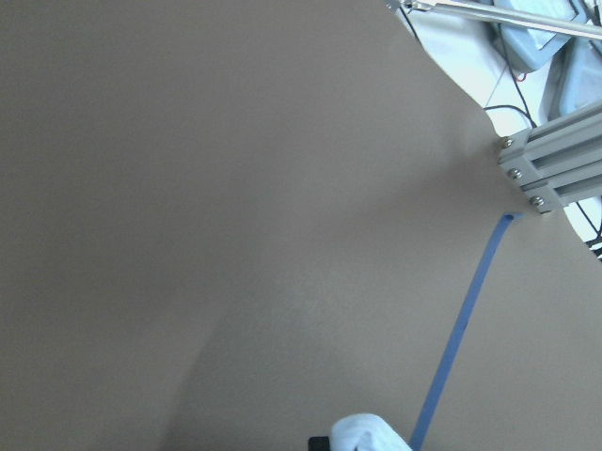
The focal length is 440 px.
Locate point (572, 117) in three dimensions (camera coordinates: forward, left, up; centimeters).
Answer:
(32.1, -20.0, 8.1)

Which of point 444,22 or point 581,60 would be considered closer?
point 444,22

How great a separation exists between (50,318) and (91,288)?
19mm

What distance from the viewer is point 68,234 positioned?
0.634 feet

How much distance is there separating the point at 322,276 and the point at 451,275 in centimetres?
10.7

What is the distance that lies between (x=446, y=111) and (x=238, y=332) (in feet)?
0.79

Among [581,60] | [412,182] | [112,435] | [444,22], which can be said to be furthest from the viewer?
[581,60]

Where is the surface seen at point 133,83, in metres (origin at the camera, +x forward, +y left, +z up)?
(0.224, 0.086, 0.074)

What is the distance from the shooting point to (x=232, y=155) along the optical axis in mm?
243

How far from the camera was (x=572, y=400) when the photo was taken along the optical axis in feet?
1.13

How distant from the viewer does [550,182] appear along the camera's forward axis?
347mm

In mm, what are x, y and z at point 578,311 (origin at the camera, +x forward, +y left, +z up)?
(375, -238, -72)

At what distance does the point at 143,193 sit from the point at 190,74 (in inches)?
2.94

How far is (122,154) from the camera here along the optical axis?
0.21m

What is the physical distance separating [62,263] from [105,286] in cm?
2.0

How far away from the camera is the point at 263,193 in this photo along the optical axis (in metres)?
0.25

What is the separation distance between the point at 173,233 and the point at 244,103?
8.9 centimetres

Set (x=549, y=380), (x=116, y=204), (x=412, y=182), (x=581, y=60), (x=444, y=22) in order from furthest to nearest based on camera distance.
(x=581, y=60), (x=444, y=22), (x=549, y=380), (x=412, y=182), (x=116, y=204)

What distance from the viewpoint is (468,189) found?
33.7cm

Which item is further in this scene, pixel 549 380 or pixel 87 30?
pixel 549 380

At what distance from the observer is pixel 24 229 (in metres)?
0.18

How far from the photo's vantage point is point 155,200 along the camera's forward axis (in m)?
0.22

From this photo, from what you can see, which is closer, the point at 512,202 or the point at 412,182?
the point at 412,182
